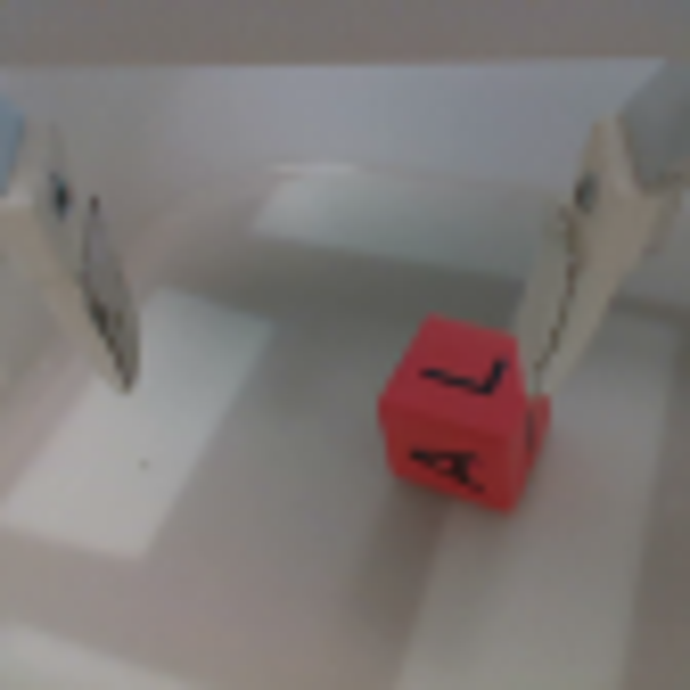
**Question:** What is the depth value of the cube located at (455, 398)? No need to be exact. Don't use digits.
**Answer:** twenty-one centimetres

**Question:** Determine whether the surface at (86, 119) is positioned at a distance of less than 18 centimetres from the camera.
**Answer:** no

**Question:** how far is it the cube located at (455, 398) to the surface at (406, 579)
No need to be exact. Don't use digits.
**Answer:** five centimetres

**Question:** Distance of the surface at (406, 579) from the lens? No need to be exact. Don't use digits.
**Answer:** twenty-two centimetres

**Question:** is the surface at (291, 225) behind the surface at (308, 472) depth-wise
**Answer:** yes

